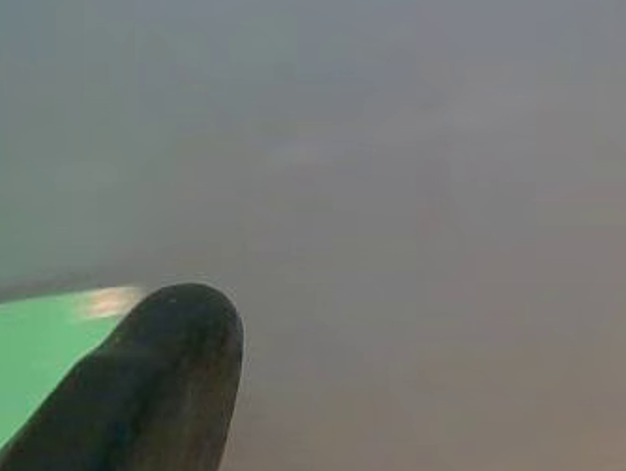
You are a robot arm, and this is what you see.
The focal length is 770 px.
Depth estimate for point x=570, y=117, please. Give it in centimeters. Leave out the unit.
48.9
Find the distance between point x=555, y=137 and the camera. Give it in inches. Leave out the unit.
19.6
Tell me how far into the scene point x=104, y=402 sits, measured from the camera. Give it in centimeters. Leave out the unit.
7.1
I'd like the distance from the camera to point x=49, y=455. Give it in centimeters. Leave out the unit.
6.6
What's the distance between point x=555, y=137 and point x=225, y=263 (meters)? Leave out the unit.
0.233
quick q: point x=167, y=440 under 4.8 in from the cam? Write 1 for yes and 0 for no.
1
